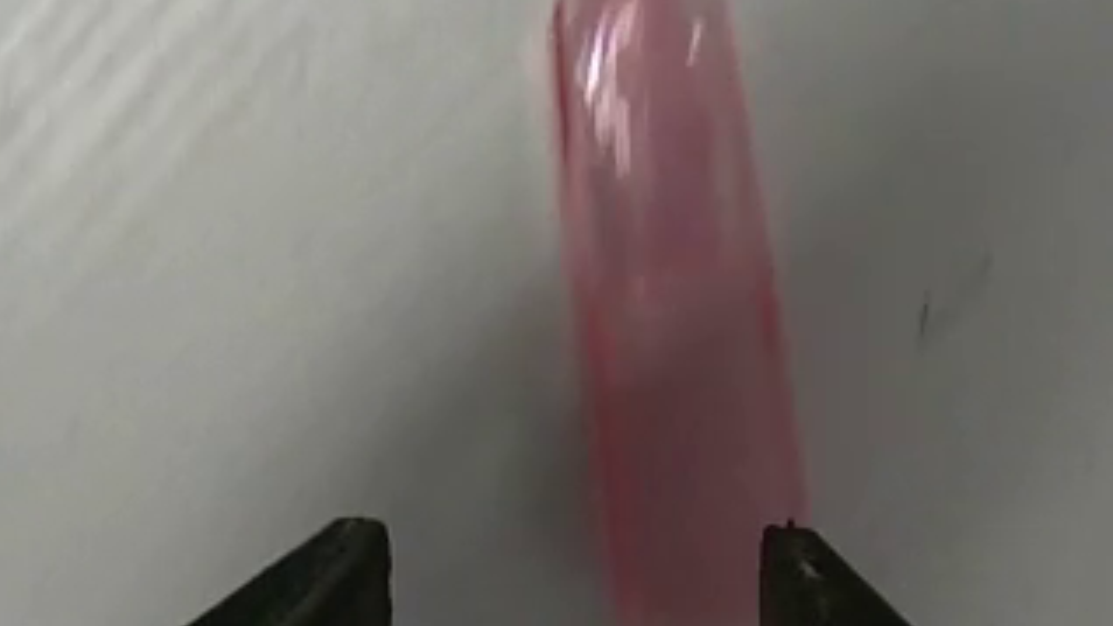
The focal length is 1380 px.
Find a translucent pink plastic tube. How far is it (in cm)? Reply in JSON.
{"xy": [680, 333], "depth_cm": 17.4}
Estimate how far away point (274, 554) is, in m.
0.173
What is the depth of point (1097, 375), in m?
0.185
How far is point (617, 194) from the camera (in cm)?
17.0
